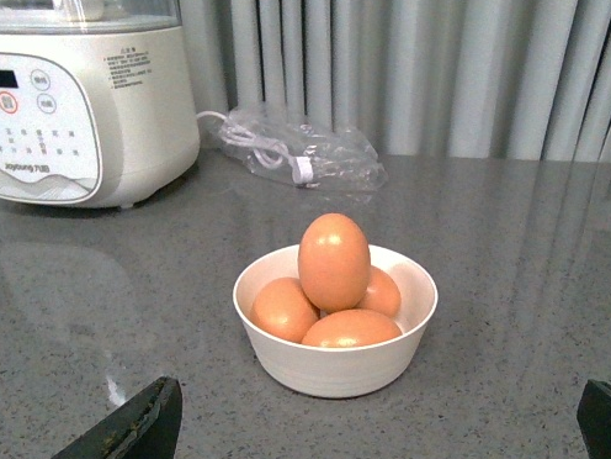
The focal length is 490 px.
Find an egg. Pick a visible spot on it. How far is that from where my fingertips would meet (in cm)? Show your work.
Where the fingertips would meet: pixel (371, 394), depth ≈ 10.0 cm
Egg: pixel (333, 247), depth ≈ 26.9 cm
Ahead = object depth - fingertip depth = 26.9 - 10.0 = 16.9 cm
Right of the fingertips ≈ -0.7 cm
Down from the fingertips ≈ -4.2 cm
Total distance = sqrt(ahead^2 + right^2 + down^2) = sqrt(16.9^2 + (-0.7)^2 + (-4.2)^2) = 17.4 cm
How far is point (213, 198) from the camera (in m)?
0.542
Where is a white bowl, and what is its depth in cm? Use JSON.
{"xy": [329, 373], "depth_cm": 25.2}
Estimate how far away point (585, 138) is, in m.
0.669
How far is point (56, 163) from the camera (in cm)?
44.5
